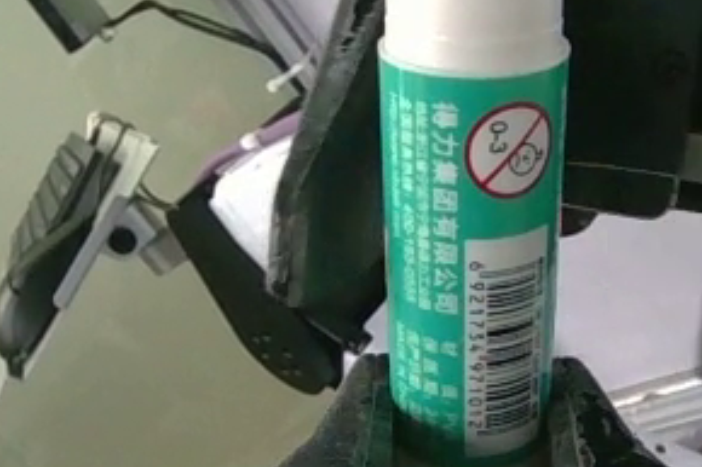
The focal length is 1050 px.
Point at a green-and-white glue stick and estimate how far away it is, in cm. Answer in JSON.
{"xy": [475, 52], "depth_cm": 10.1}
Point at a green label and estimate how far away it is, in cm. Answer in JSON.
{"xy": [468, 129], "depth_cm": 10.3}
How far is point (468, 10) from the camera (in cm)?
10.0
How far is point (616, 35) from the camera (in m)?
0.17
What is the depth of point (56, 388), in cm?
132.8
